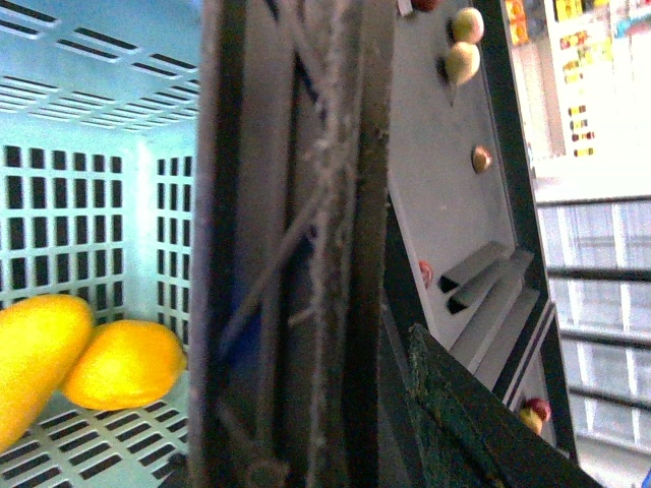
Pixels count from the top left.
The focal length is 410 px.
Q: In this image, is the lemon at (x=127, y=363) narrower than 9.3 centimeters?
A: Yep.
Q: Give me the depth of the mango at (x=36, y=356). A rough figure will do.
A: 25 centimeters.
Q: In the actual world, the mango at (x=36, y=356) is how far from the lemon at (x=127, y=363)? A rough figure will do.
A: 6 centimeters.
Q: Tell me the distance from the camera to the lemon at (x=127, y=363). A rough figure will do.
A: 29 centimeters.
